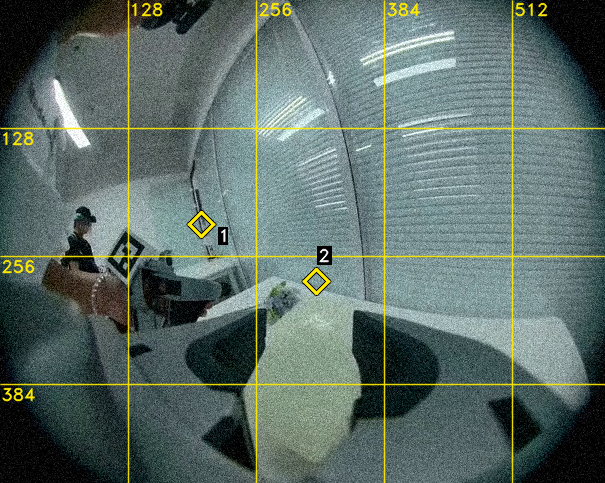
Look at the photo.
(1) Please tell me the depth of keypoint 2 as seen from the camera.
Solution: 0.6 m
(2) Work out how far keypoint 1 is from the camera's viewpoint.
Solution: 2.4 m
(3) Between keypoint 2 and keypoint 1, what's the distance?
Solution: 2.7 m
